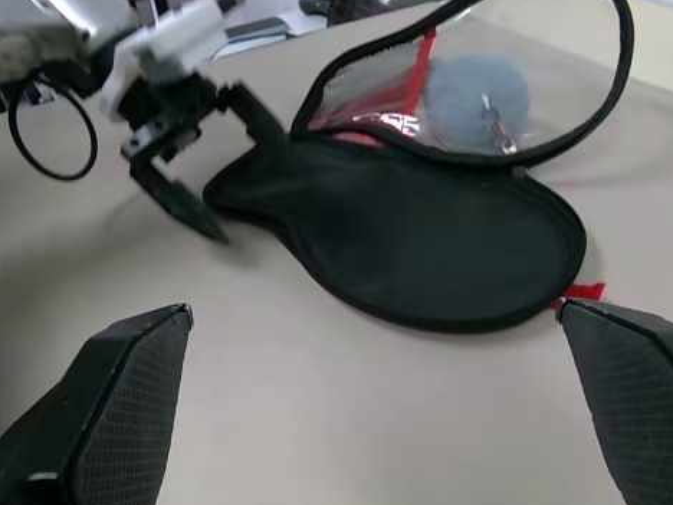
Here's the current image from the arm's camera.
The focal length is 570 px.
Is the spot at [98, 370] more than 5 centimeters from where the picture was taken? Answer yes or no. yes
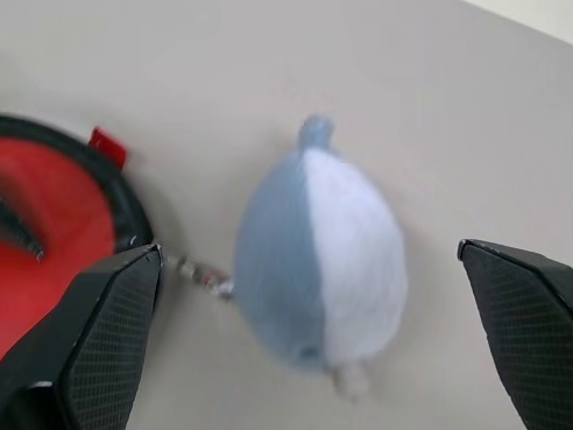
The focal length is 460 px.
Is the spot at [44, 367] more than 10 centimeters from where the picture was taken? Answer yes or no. no
